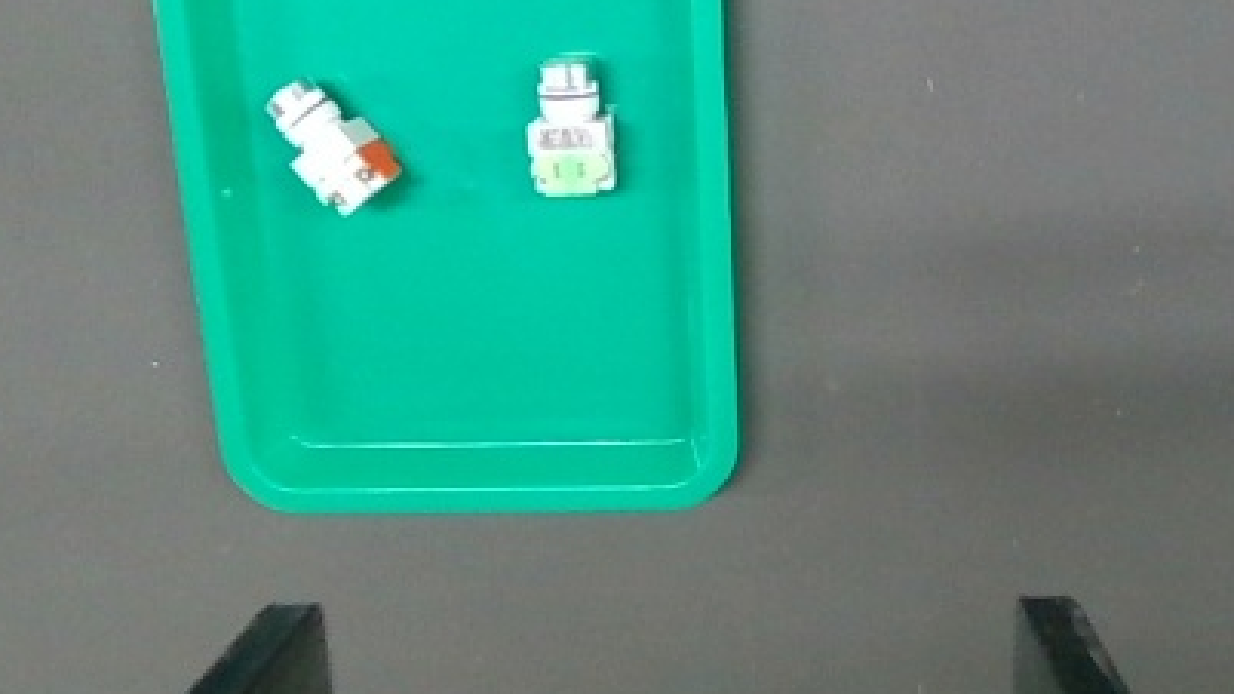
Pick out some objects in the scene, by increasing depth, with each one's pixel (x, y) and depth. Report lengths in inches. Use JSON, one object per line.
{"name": "small white toy figure", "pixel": [345, 164], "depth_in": 22.0}
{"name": "small white toy figure", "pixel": [572, 152], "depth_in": 22.0}

